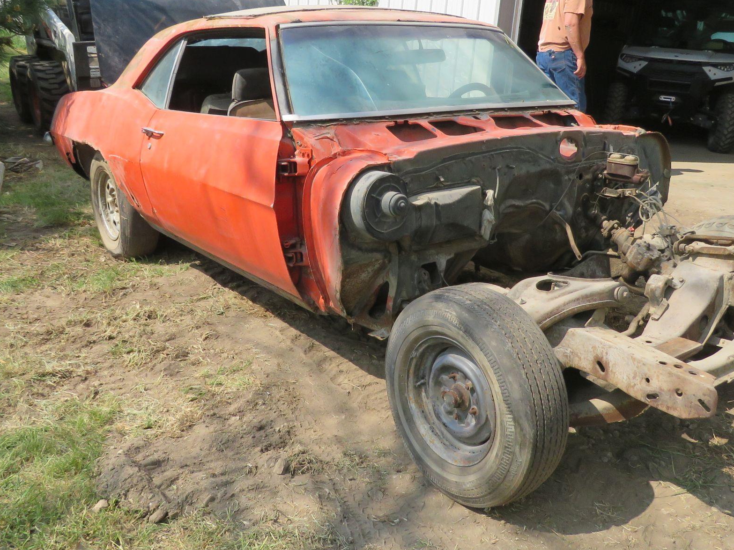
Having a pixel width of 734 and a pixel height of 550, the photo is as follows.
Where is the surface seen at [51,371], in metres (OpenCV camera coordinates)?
(-1.54, 0.47, 3.71)

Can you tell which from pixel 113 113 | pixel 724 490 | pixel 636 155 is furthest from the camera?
pixel 113 113

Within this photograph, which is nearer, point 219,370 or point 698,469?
point 698,469

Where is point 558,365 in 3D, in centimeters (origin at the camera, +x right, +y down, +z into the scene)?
(65, 31, 256)

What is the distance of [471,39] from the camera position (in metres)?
4.16

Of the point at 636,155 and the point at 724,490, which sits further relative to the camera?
the point at 636,155

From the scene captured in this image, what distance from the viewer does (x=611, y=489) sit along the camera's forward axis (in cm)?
291

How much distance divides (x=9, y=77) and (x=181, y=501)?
12.6 metres

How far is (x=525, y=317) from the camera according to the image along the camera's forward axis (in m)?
2.64

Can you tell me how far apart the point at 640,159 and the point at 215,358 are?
94.8 inches

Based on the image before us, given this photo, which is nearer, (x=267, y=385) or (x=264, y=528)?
(x=264, y=528)

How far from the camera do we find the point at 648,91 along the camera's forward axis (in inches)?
418

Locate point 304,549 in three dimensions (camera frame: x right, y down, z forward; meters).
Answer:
(-0.21, 0.92, 2.58)

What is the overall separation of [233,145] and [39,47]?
7.95 m

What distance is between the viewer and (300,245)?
330cm

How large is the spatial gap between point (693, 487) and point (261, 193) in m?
2.14

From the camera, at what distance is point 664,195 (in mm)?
3933

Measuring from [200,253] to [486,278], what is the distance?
75.5 inches

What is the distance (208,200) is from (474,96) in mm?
1464

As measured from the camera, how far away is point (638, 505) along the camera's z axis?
2.82 meters

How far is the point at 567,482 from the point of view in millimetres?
2946

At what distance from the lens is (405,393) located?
116 inches

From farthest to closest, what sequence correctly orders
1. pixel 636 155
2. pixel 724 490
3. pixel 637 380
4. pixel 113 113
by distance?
pixel 113 113 > pixel 636 155 > pixel 724 490 > pixel 637 380
